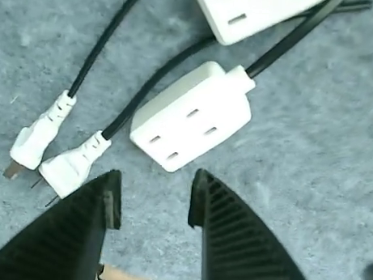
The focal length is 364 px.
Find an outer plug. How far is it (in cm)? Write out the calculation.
Position in the image: (36, 142)
Edge pixels: (11, 178), (61, 93)
Apparent span = √((61 - 11)² + (178 - 93)²) = 99 px
Real span ≈ 4.9 cm
Depth = focal length × real span / apparent span = 364 × 4.9 / 99 = 18.0 cm
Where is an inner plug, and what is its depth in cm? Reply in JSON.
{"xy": [71, 166], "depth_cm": 18.0}
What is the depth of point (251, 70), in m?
0.15
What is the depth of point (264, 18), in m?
0.13
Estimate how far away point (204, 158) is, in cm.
18.9
